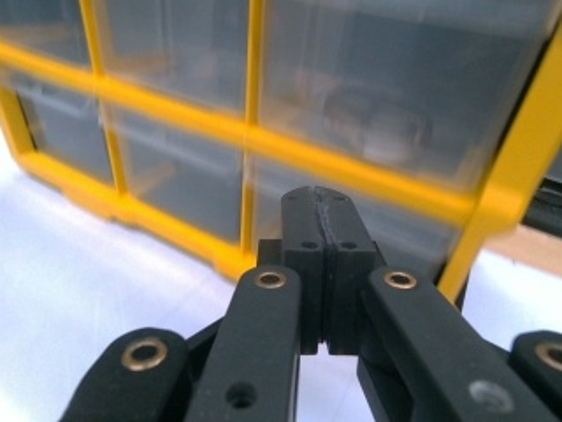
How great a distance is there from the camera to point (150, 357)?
61mm

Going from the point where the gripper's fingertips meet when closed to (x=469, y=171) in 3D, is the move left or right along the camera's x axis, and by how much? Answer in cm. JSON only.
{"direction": "right", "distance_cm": 7.1}

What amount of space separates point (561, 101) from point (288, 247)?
0.373 feet

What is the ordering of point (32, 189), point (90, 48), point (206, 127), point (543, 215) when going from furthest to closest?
1. point (543, 215)
2. point (32, 189)
3. point (90, 48)
4. point (206, 127)

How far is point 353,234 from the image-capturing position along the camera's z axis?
0.288 feet

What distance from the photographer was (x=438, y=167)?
0.552 ft

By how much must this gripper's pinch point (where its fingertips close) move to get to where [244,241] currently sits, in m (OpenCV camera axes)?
(-0.033, 0.014, 0.143)

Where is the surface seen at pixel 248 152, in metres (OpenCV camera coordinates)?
(-0.018, -0.033, 0.214)

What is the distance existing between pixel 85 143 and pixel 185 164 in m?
0.106

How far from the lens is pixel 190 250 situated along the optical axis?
0.931ft

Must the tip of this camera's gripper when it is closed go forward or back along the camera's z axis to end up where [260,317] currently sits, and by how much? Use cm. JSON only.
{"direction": "back", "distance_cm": 4.8}

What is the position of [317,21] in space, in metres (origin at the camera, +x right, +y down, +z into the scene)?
(0.016, -0.082, 0.165)

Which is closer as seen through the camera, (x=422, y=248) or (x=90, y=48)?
(x=422, y=248)

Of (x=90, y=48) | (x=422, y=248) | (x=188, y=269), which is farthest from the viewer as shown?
(x=188, y=269)

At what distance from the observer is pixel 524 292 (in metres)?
0.296

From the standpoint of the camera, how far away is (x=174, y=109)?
0.747 ft

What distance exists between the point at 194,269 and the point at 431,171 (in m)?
0.185

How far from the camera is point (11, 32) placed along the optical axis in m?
0.280

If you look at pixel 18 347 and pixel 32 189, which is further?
pixel 32 189

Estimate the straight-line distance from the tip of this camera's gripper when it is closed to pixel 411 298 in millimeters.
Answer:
46

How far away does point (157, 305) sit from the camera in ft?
0.841

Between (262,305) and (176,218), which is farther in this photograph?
(176,218)

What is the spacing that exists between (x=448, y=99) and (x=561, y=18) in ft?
0.138

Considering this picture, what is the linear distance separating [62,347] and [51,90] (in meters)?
0.182

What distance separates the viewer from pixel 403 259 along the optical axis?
7.73 inches

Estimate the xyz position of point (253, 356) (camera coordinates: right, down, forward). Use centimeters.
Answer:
(-0.4, 2.1, 5.6)

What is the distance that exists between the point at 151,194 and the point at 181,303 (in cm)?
8.7
